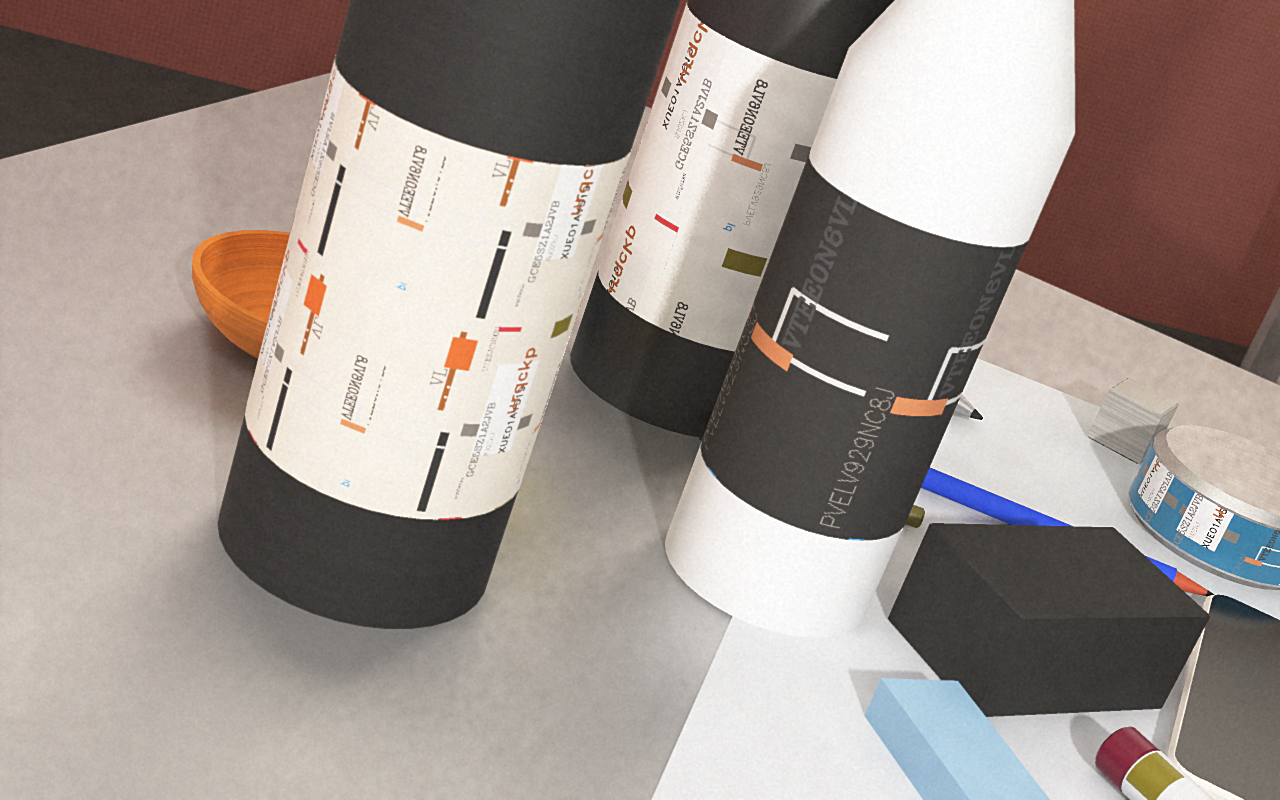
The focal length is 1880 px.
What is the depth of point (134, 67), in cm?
358.9
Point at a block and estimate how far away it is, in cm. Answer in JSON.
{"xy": [1131, 419], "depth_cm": 87.3}
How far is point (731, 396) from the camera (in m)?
0.63
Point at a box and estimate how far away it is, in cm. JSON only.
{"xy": [1046, 618], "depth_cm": 61.7}
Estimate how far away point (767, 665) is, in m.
0.62
